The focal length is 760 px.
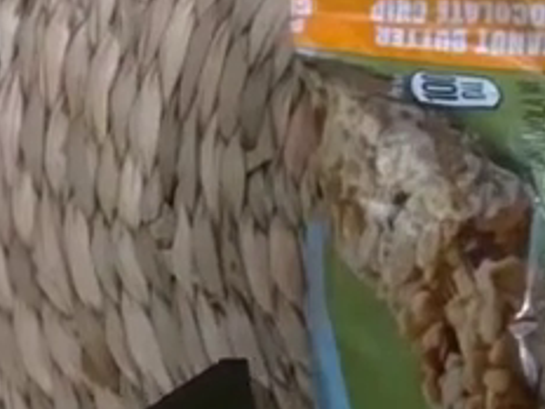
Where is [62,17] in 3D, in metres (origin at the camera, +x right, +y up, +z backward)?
(-0.032, 0.028, -0.123)

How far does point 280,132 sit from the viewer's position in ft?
0.384

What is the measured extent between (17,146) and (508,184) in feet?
0.246

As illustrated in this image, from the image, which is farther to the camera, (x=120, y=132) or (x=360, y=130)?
(x=120, y=132)

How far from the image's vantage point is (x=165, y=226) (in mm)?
119

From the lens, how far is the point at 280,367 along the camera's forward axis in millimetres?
116

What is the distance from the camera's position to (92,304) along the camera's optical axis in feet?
0.395

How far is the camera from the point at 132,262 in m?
0.120

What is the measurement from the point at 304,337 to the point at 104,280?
0.032 meters

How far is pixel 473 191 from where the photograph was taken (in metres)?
0.091

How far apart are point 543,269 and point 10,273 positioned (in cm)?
8.0

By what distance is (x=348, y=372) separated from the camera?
9.6 cm

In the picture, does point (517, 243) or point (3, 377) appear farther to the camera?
point (3, 377)

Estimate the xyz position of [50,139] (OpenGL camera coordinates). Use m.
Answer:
(-0.034, 0.010, -0.122)

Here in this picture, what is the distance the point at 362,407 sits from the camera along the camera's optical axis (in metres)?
0.095

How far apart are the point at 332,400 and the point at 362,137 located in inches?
1.32

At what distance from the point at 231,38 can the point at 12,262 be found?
4.8cm

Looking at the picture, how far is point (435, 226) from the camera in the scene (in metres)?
0.092

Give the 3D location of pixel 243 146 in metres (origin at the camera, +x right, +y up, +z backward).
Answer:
(-0.004, 0.009, -0.118)

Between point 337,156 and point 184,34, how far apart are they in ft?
0.123

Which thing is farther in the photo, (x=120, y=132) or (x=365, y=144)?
(x=120, y=132)
